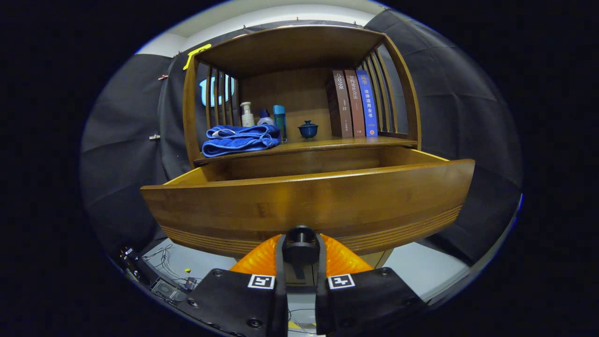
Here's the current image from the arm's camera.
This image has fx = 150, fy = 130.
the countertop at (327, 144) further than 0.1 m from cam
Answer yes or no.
Yes.
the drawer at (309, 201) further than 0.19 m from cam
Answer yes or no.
No.
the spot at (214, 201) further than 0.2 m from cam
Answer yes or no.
No.
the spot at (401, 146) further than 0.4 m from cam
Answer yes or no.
No.
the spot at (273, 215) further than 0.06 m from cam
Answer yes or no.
Yes.
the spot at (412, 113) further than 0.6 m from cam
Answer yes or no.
No.
